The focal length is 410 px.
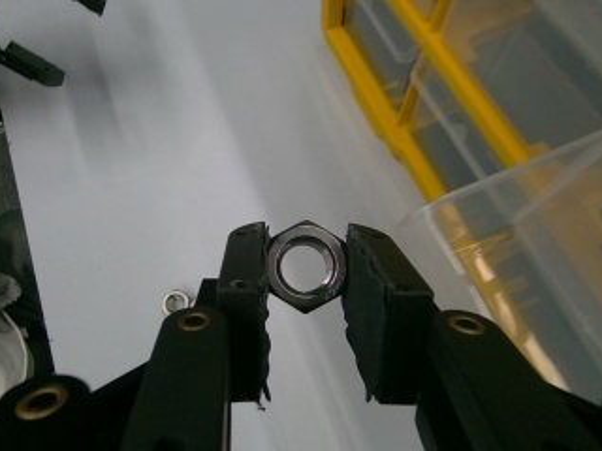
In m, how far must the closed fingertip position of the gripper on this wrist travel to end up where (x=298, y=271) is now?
0.214

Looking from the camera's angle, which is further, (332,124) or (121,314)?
(332,124)

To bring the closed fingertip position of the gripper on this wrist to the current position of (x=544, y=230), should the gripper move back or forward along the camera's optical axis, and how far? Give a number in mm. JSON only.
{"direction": "forward", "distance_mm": 86}

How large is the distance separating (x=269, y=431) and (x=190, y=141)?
25.2cm

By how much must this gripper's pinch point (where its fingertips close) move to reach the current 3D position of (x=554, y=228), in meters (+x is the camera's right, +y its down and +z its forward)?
(0.113, -0.005, 0.079)

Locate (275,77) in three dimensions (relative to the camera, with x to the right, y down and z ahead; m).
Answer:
(-0.025, -0.144, 0.398)

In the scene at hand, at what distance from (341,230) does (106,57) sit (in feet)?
1.016

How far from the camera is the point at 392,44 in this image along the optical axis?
0.934 ft

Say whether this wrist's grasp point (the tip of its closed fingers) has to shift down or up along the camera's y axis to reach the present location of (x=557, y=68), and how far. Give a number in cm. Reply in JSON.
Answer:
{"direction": "up", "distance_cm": 7.5}

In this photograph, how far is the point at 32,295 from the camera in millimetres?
414

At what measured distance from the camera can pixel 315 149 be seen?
366 millimetres

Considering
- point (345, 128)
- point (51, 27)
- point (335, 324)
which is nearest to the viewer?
point (335, 324)

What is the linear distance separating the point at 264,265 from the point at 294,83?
1.112ft

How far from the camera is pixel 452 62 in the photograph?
24.9cm

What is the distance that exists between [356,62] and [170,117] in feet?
0.591

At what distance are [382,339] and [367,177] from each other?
289 millimetres

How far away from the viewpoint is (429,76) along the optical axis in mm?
270

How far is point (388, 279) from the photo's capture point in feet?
0.256

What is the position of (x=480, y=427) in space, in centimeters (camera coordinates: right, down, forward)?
(2.2, 2.5, 5.2)

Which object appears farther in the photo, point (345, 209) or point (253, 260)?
point (345, 209)

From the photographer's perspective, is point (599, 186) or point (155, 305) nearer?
point (599, 186)

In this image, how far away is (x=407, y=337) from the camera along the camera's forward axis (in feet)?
0.247

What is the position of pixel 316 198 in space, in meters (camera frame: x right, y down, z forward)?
(0.013, -0.023, 0.348)

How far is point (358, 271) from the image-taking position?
0.093 meters

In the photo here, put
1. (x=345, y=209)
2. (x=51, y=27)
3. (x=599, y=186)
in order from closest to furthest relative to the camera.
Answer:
(x=599, y=186) < (x=345, y=209) < (x=51, y=27)

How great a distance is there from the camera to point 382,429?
282mm

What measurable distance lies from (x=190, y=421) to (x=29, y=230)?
0.370 meters
